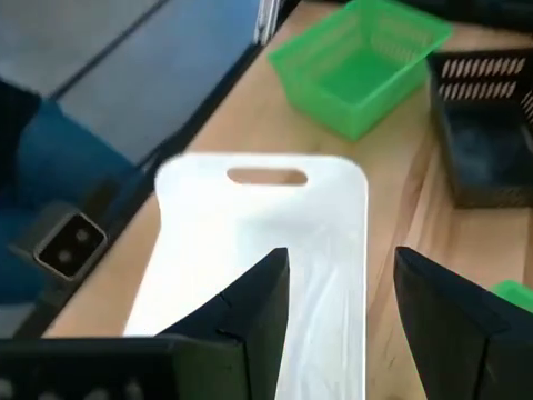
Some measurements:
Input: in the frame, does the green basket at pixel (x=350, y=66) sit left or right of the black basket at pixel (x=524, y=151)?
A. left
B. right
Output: A
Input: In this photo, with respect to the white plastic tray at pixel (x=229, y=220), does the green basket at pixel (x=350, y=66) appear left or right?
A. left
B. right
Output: B
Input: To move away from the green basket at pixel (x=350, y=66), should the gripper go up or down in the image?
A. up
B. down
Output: B
